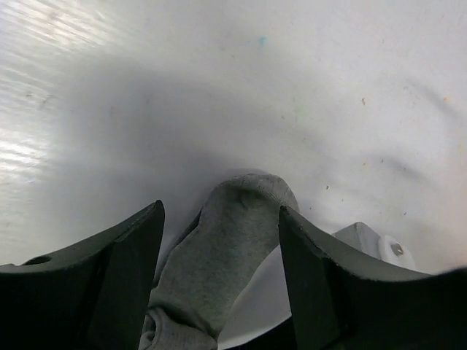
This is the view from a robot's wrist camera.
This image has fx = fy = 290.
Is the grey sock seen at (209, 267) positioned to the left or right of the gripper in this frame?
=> Left, judging by the image.
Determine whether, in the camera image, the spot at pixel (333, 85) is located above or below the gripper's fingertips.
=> In the camera image, the spot at pixel (333, 85) is above the gripper's fingertips.
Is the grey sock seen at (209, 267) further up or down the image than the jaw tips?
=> In the image, the grey sock seen at (209, 267) appears further down.
